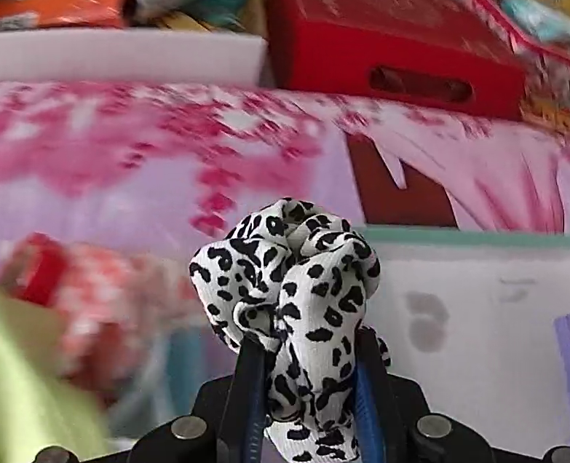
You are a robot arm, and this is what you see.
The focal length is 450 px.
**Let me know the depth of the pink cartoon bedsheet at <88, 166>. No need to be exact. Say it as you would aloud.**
Thirty centimetres

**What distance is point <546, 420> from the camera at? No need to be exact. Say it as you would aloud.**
Twenty-three centimetres

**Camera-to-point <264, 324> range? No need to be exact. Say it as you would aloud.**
Twelve centimetres

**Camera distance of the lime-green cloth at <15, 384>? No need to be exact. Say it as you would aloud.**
Fourteen centimetres

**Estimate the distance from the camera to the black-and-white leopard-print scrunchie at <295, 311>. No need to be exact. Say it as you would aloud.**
Eleven centimetres

